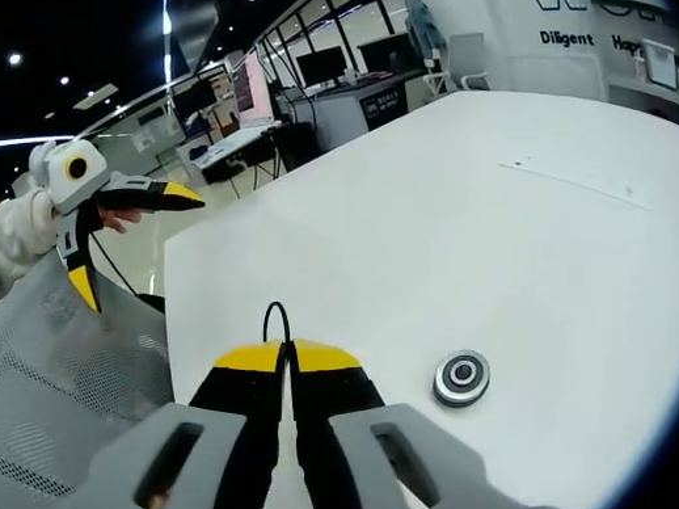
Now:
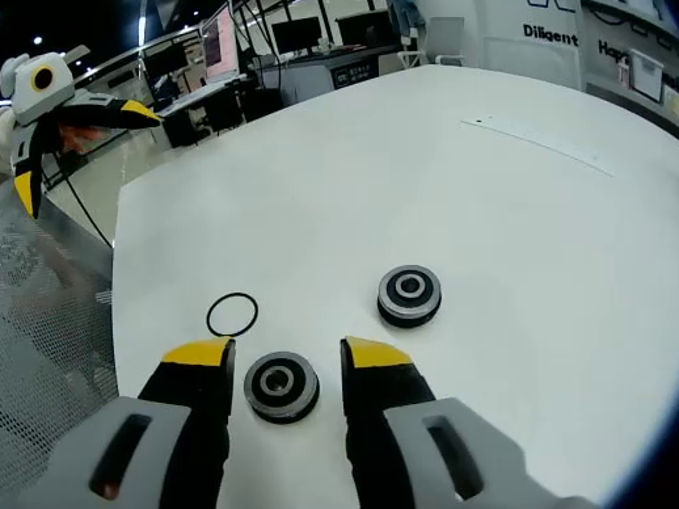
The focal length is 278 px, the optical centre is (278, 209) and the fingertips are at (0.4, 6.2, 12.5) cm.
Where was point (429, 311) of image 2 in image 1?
[478, 393]
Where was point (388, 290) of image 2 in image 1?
[443, 378]
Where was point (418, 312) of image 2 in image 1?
[471, 395]
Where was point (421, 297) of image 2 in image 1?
[473, 381]
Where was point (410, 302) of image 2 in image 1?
[464, 387]
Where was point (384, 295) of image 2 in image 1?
[440, 383]
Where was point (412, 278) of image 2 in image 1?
[465, 365]
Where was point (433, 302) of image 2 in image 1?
[482, 385]
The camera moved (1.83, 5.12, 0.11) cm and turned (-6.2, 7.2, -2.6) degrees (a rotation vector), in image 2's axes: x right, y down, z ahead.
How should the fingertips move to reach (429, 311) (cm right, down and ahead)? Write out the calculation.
Match in image 1: (478, 393)
Lens distortion: too large to triangulate
Estimated depth: about 14.3 cm
Right of the camera: about 9.2 cm
Down from the camera: about 6.2 cm
From the fingertips = (right, down, depth) - fingertips = (9.2, 6.2, 14.3) - (0.4, 6.2, 12.5) = (8.8, 0.0, 1.8) cm
If I closed now, would that point be between the fingertips? no
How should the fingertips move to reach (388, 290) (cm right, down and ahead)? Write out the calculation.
Match in image 1: (443, 378)
Lens distortion: too large to triangulate
Estimated depth: about 16.5 cm
Right of the camera: about 7.1 cm
Down from the camera: about 5.3 cm
From the fingertips = (right, down, depth) - fingertips = (7.1, 5.3, 16.5) - (0.4, 6.2, 12.5) = (6.7, -0.9, 4.0) cm
If I closed now, would that point be between the fingertips? no
